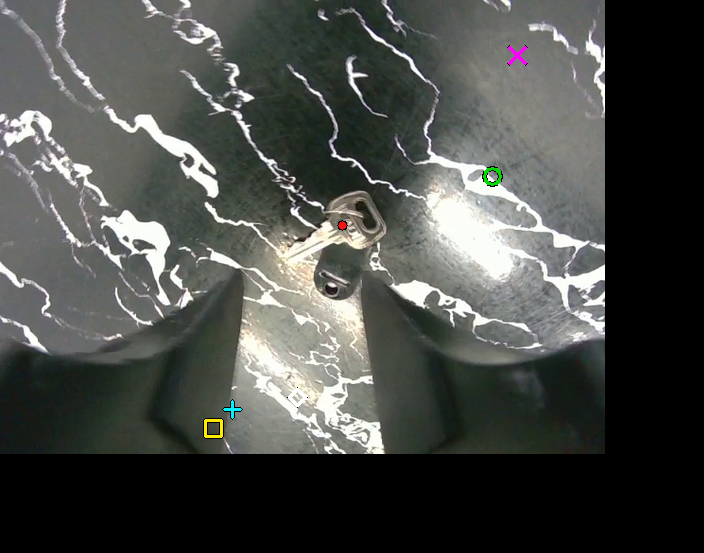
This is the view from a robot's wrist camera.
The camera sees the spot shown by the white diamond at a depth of 21.4 centimeters.
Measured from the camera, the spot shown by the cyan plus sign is 22.7 centimeters away.
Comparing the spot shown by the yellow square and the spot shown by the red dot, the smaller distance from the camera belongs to the spot shown by the yellow square.
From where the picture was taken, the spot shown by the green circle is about 15.4 centimeters away.
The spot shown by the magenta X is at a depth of 13.8 centimeters.
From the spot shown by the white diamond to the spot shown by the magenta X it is 19.9 centimeters.
